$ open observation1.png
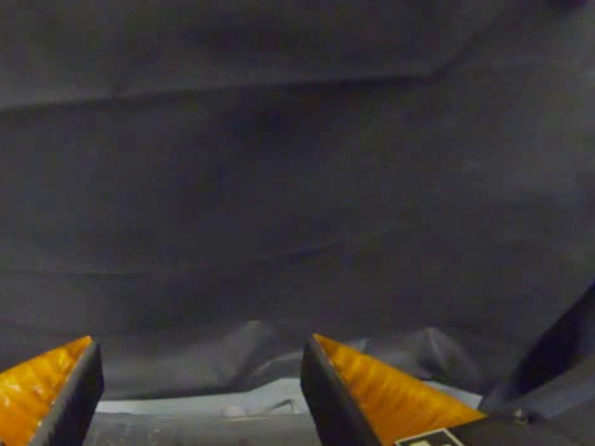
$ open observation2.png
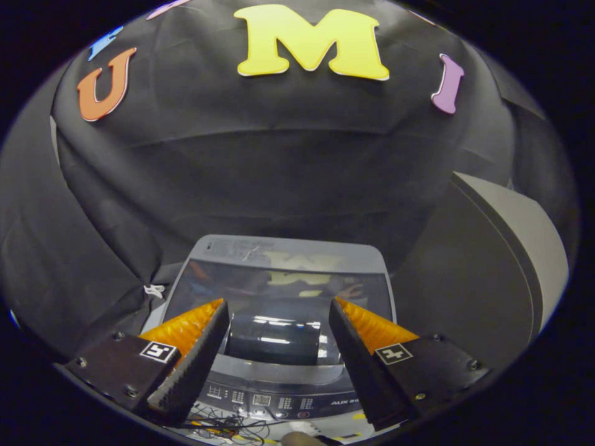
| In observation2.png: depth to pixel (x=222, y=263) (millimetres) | 284 |
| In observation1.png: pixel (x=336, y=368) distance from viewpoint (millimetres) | 142 |
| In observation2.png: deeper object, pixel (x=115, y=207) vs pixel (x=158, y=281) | pixel (x=158, y=281) |
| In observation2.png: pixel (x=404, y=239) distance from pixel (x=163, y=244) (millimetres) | 1036 |
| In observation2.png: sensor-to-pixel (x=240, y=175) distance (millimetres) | 526 |
